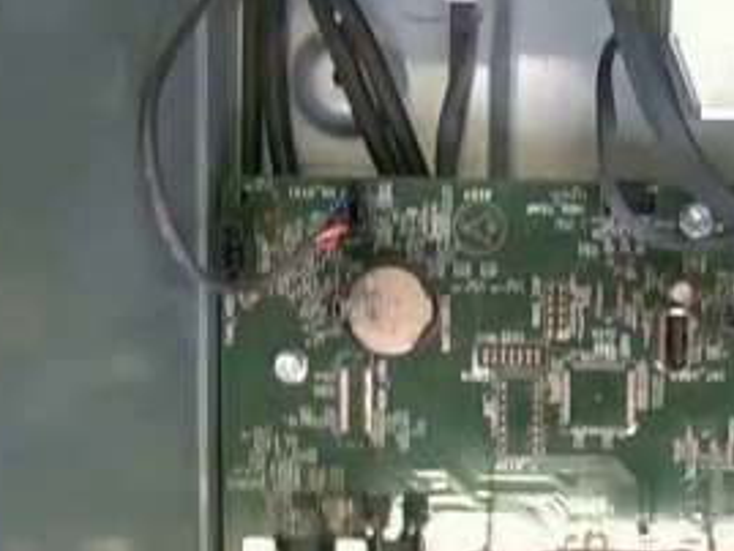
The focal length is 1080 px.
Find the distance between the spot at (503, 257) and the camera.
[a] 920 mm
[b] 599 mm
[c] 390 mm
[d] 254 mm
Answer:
d
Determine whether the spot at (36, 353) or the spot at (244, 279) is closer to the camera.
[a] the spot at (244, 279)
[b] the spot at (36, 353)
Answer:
b
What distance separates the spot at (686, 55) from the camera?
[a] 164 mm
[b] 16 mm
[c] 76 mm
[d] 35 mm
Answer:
a
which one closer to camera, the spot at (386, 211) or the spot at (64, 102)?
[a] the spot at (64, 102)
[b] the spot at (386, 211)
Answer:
a
